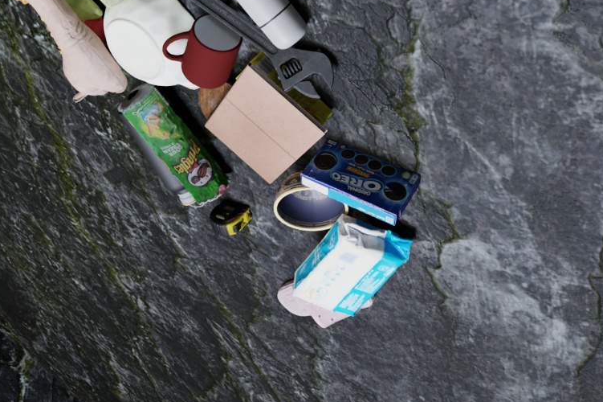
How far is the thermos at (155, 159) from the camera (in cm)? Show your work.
Opposite edges: (125, 124), (193, 205)
Real size across the line of sight ≈ 18.7 cm
Size in the image = √((193 - 125)² + (205 - 124)²) = 106 px
Focal length ≈ 740 px
Depth = focal length × real size / size in the image = 740 × 18.7 / 106 = 130.5 cm
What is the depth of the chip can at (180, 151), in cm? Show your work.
Opposite edges: (131, 90), (216, 199)
Real size across the line of sight ≈ 23.0 cm
Size in the image = √((216 - 131)² + (199 - 90)²) = 138 px
Depth = focal length × real size / size in the image = 740 × 23.0 / 138 = 123.3 cm
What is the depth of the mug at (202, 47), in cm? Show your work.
Opposite edges: (177, 33), (225, 83)
Real size across the line of sight ≈ 9.9 cm
Size in the image = √((225 - 177)² + (83 - 33)²) = 69 px
Depth = focal length × real size / size in the image = 740 × 9.9 / 69 = 106.2 cm
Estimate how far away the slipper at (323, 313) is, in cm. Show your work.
Opposite edges: (279, 288), (367, 307)
Real size across the line of sight ≈ 16.2 cm
Size in the image = √((367 - 279)² + (307 - 288)²) = 90 px
Depth = focal length × real size / size in the image = 740 × 16.2 / 90 = 133.2 cm
